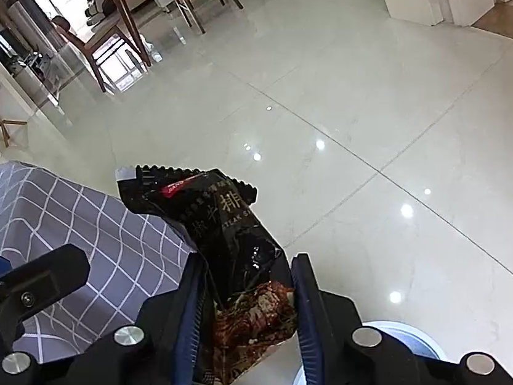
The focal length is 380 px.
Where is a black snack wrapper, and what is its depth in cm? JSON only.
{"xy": [207, 205], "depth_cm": 11.5}
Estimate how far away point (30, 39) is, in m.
4.170
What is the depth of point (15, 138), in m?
3.701
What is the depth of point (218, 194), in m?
0.117
